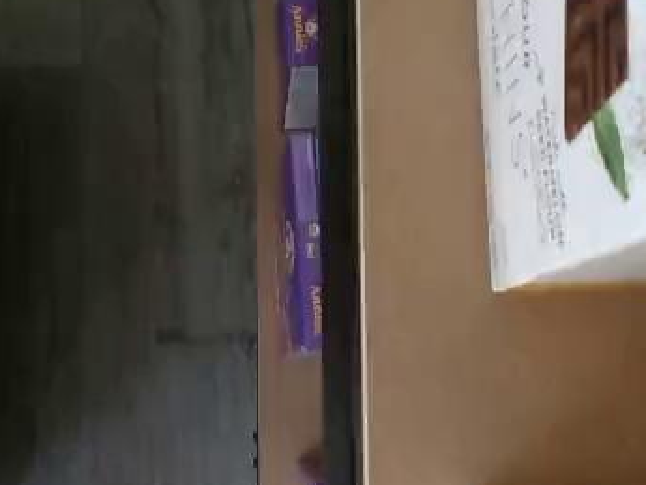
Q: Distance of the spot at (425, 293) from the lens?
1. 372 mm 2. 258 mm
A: 2.
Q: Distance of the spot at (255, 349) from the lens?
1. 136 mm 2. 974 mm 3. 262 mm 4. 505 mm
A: 2.
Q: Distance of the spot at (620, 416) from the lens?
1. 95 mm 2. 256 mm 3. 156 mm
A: 2.
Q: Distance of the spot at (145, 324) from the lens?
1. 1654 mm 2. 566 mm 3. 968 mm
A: 3.
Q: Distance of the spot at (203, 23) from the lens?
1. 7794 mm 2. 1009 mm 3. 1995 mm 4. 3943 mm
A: 2.
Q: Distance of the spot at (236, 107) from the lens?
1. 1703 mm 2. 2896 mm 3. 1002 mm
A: 3.
